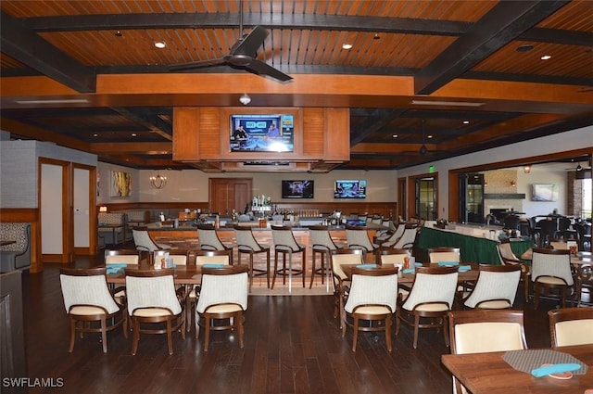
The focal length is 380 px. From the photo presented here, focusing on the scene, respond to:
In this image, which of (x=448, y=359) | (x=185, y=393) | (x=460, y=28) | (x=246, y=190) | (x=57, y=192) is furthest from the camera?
(x=246, y=190)

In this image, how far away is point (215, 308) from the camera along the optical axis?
13.2 feet

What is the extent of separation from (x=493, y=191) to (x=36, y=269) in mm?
15854

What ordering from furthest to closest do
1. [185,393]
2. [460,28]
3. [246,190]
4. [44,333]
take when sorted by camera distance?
[246,190] → [44,333] → [460,28] → [185,393]

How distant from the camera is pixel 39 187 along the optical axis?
867cm

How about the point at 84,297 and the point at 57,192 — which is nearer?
the point at 84,297

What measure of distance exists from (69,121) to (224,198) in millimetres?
8100

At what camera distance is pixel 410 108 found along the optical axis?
573cm

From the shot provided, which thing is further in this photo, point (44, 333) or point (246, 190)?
point (246, 190)

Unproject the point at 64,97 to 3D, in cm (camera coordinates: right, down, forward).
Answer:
(-318, -136, 517)

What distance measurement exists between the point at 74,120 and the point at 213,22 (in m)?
6.51

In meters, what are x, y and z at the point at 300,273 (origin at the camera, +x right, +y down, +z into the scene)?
(0.08, 1.45, 7.22)

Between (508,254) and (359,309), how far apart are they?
390cm

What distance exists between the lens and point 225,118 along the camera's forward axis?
6.47 meters

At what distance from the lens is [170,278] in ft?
12.5

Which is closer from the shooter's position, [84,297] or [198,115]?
[84,297]

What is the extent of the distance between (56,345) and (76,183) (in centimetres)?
806

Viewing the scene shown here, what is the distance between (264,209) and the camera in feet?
34.4

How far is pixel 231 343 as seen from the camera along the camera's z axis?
4.30 m

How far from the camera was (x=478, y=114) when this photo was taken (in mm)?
8062

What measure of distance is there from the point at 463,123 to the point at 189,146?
6646mm

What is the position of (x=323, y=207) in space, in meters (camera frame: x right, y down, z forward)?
(1.21, 0.45, 16.70)

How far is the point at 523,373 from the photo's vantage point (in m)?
1.86
